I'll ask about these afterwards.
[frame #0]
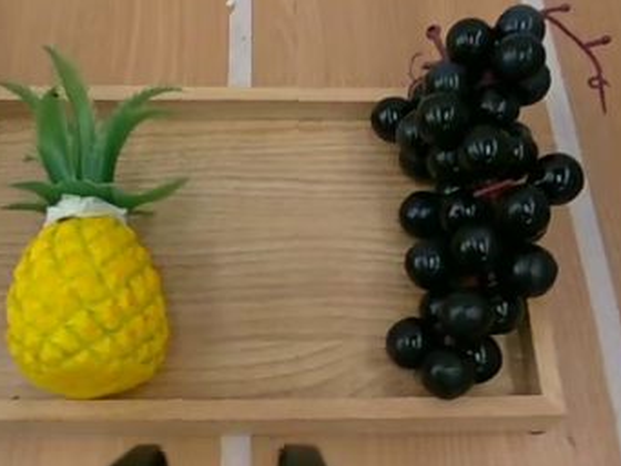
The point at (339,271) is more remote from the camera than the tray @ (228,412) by four centimetres.
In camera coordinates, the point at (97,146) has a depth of twenty-eight centimetres.
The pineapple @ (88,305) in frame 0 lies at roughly twenty-four centimetres from the camera.
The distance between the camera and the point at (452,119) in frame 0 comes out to twenty-eight centimetres.
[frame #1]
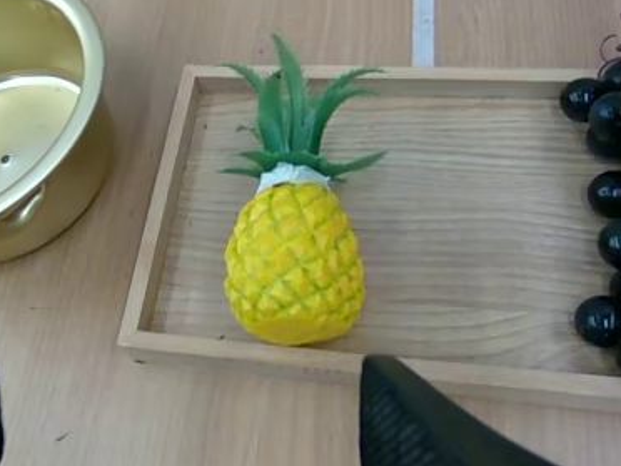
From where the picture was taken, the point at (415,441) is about nine centimetres away.
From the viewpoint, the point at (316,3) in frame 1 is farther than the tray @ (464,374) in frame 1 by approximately twelve centimetres.
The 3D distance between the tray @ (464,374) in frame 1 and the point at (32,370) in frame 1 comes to twenty centimetres.
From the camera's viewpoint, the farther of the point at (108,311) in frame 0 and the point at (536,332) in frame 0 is the point at (536,332) in frame 0.
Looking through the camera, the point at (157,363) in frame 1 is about thirty-one centimetres away.
